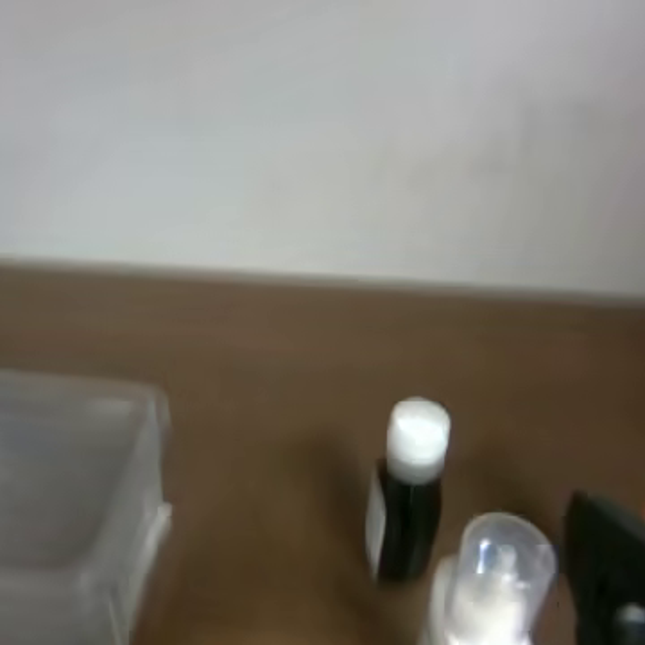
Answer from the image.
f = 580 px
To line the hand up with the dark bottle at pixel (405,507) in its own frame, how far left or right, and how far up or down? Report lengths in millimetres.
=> right: 88 and down: 147
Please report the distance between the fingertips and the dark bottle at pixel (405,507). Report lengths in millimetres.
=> 239
